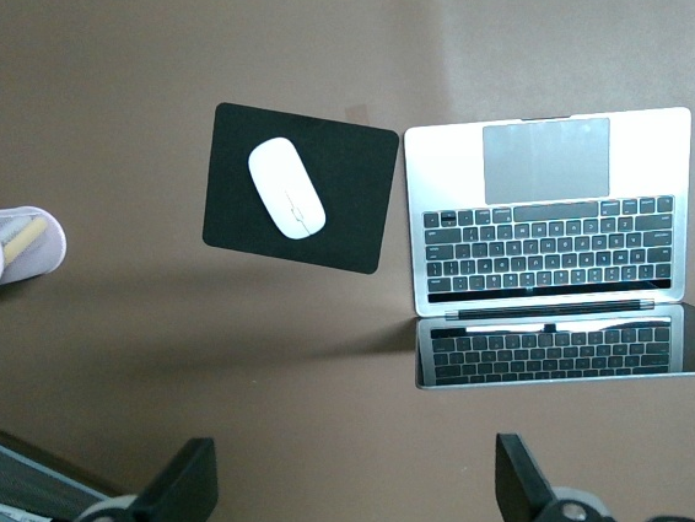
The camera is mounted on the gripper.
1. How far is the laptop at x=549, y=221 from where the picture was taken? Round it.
52 centimeters.
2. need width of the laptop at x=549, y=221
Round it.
30 centimeters.
